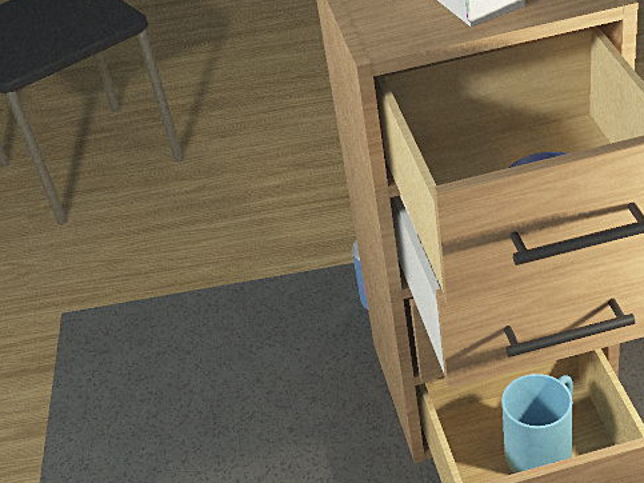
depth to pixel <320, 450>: 1.46 meters
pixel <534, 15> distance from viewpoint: 1.05 meters
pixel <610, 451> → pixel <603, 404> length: 0.18 meters
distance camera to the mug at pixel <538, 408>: 1.38 meters
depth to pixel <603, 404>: 1.38 meters
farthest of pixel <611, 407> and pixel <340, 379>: pixel <340, 379>
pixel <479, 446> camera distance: 1.40 meters
